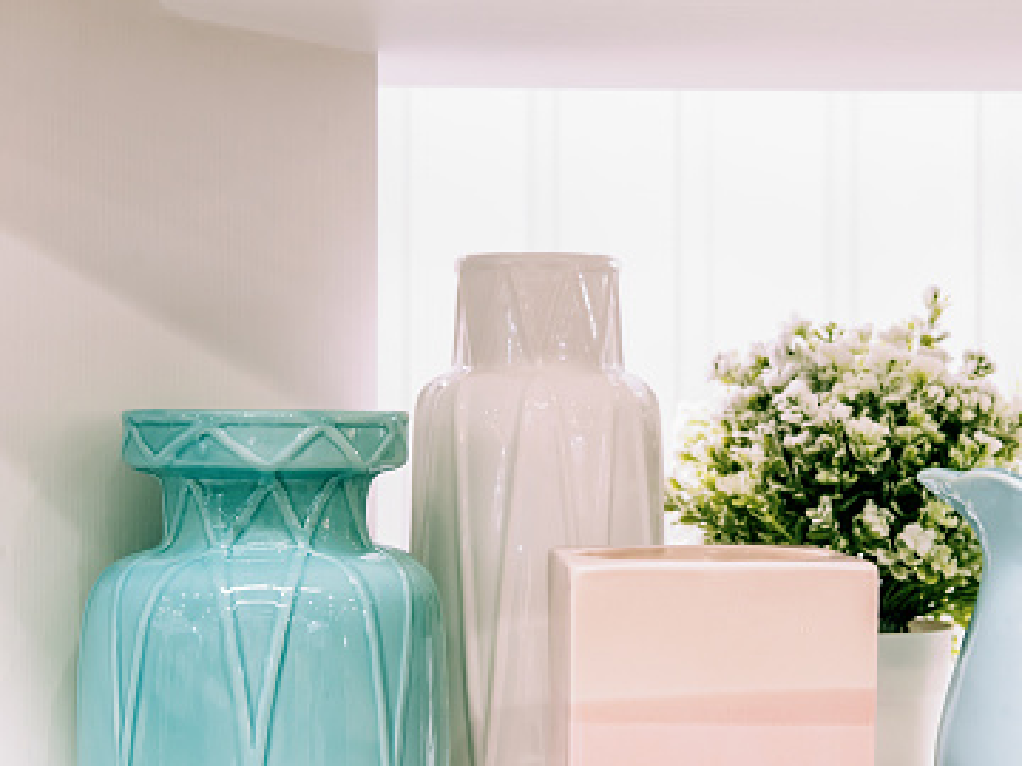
I need the width of the flower bouquet. Answer in cm. Answer: 17.9 cm
The tall glossy white vase at (x=526, y=500) or the pink square planter: which one is nearer the camera? Answer: the pink square planter
